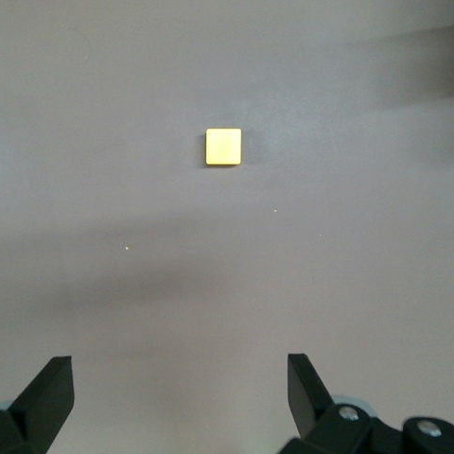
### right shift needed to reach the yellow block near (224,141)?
Yes

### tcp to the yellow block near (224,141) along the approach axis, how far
Roughly 37.7 centimetres

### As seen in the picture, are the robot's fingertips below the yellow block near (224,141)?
Yes

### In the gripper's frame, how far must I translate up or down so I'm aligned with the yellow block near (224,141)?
Up 14.1 centimetres

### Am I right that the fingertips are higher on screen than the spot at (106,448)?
Yes

